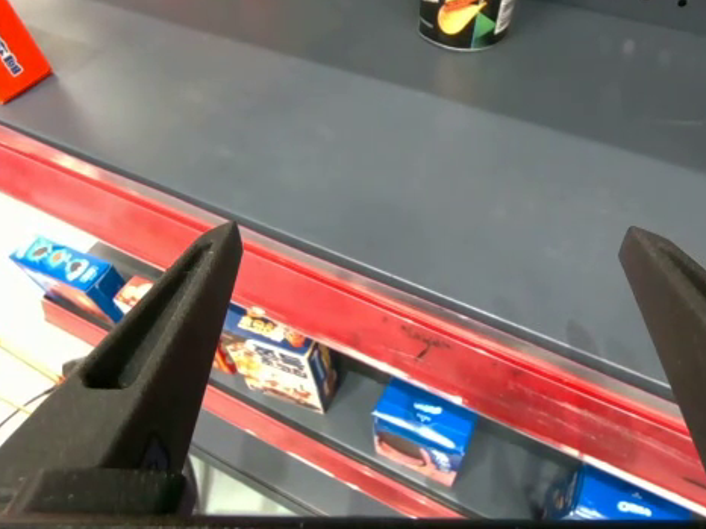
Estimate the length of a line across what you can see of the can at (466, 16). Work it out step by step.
Actual size ≈ 6.9 cm
Edge pixels: (420, 16), (511, 16)
Size in pixels = 511 - 420 = 91 px
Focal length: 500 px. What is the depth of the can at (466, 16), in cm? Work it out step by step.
Depth = focal length · actual size / size in pixels = 500 · 6.9 / 91 = 37.9 cm
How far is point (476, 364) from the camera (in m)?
0.237
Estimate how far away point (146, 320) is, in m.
0.089
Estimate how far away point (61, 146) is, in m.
0.316
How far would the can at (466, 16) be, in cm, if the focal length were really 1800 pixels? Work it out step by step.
Depth = focal length · actual size / size in pixels = 1800 · 6.9 / 91 = 136.5 cm
